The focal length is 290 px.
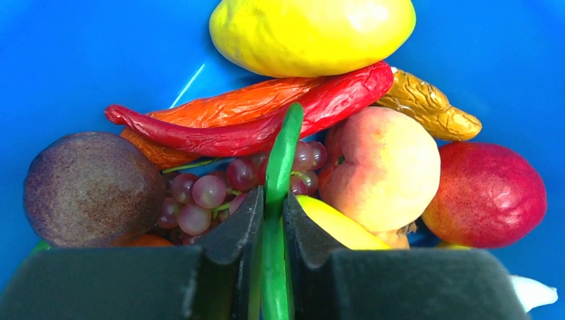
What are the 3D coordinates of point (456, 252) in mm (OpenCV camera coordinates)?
(21, 11, 34)

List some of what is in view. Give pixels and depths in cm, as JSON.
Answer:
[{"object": "red chilli", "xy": [266, 127], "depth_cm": 15.9}, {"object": "yellow lemon", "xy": [310, 33], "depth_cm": 13.9}, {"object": "green bean", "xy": [280, 160], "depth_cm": 13.5}]

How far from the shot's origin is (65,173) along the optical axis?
4.14 inches

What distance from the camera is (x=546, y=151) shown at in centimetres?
17.8

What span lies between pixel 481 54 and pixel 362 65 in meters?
0.067

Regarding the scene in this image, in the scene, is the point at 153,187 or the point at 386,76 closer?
the point at 153,187

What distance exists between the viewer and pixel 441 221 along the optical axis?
0.609 ft

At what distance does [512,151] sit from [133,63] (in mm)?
233

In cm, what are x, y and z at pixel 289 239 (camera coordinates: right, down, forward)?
(0.4, 2.6, 9.6)

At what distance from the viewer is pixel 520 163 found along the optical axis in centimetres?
17.6

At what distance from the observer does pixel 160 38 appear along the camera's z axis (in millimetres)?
157

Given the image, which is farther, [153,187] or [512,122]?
[512,122]

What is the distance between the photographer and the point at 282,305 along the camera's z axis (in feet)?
0.422

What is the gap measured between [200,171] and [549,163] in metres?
0.221

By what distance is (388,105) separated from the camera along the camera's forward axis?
0.191m

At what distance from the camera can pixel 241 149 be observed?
15.9 centimetres

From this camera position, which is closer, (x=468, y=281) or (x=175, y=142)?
(x=468, y=281)

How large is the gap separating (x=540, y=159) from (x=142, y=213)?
236 millimetres
